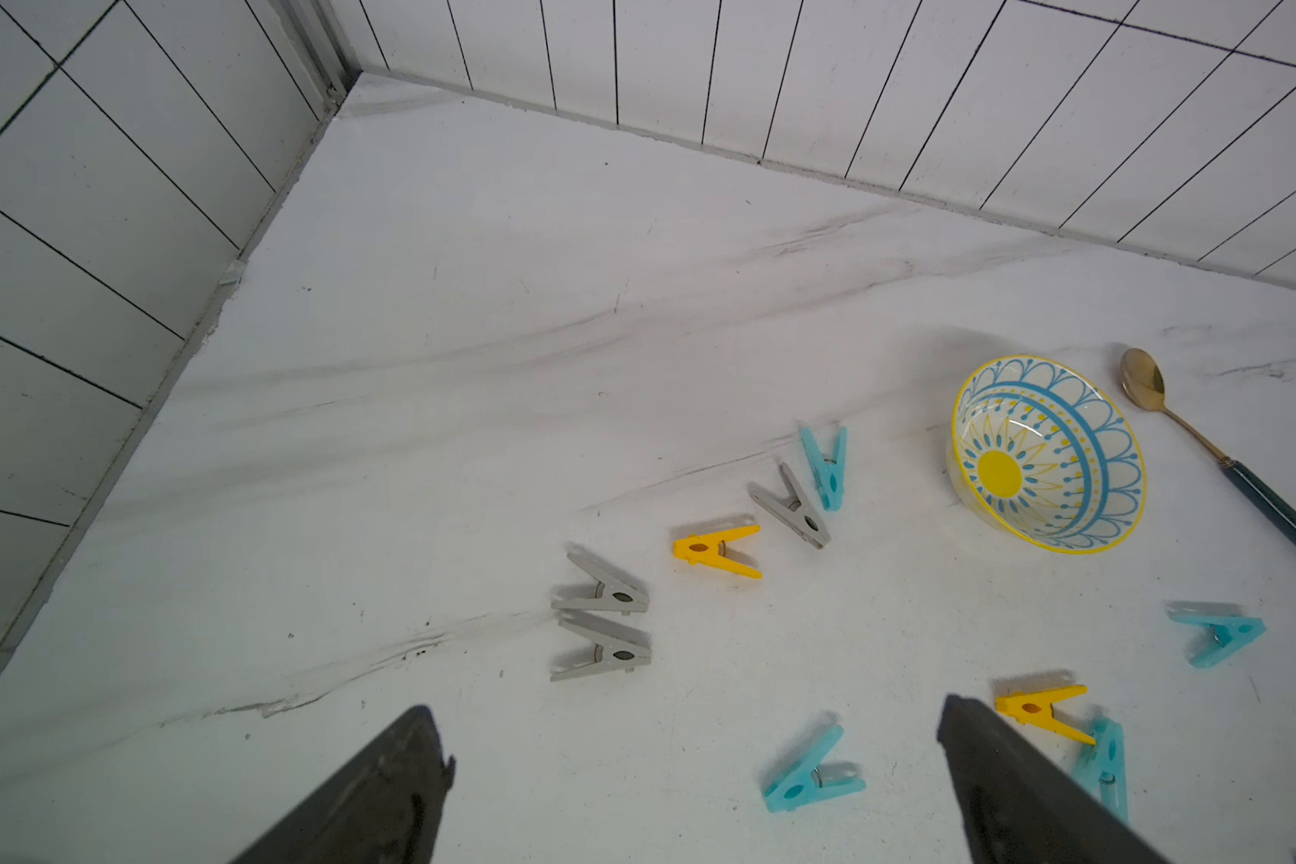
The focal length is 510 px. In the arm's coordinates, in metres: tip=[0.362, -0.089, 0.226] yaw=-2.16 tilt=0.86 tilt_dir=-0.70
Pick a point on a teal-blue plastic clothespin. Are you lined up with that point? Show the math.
Teal-blue plastic clothespin: at (799, 789)
Spot straight below the gripper: (629, 677)
Error right in the image ≈ 0.094 m
Error up in the image ≈ -0.052 m
Image right, in the arm's axes = (cos(yaw), sin(yaw)) = (cos(-2.16), sin(-2.16)) = (-0.556, -0.831)
Image up, in the arm's axes = (-sin(yaw), cos(yaw)) = (0.831, -0.556)
Move = error right × image right + error up × image up = 0.094 × (-0.556, -0.831) + (-0.052) × (0.831, -0.556) = (-0.095, -0.049) m
Goal = tip + move = (0.362, -0.089) + (-0.095, -0.049) = (0.267, -0.138) m
Length of the move = √((-0.095)² + (-0.049)²) = 0.107 m
Lined up (within 0.02 m)? 0.107 ≥ 0.02, so no
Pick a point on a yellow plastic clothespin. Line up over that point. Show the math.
Yellow plastic clothespin: at (703, 550)
Spot straight below the gripper: (629, 677)
Error right in the image ≈ 0.043 m
Error up in the image ≈ 0.067 m
Image right, in the arm's axes = (cos(yaw), sin(yaw)) = (cos(-2.16), sin(-2.16)) = (-0.556, -0.831)
Image up, in the arm's axes = (-sin(yaw), cos(yaw)) = (0.831, -0.556)
Move = error right × image right + error up × image up = 0.043 × (-0.556, -0.831) + 0.067 × (0.831, -0.556) = (0.032, -0.073) m
Goal = tip + move = (0.362, -0.089) + (0.032, -0.073) = (0.394, -0.162) m
Length of the move = √(0.032² + (-0.073)²) = 0.080 m
Lined up before the move (within 0.02 m)? 0.080 ≥ 0.02, so no
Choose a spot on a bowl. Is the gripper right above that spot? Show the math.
Bowl: at (1045, 464)
Spot straight below the gripper: (629, 677)
Error right in the image ≈ 0.282 m
Error up in the image ≈ 0.126 m
Image right, in the arm's axes = (cos(yaw), sin(yaw)) = (cos(-2.16), sin(-2.16)) = (-0.556, -0.831)
Image up, in the arm's axes = (-sin(yaw), cos(yaw)) = (0.831, -0.556)
Move = error right × image right + error up × image up = 0.282 × (-0.556, -0.831) + 0.126 × (0.831, -0.556) = (-0.052, -0.304) m
Goal = tip + move = (0.362, -0.089) + (-0.052, -0.304) = (0.310, -0.393) m
Length of the move = √((-0.052)² + (-0.304)²) = 0.308 m
Lined up (within 0.02 m)? 0.308 ≥ 0.02, so no
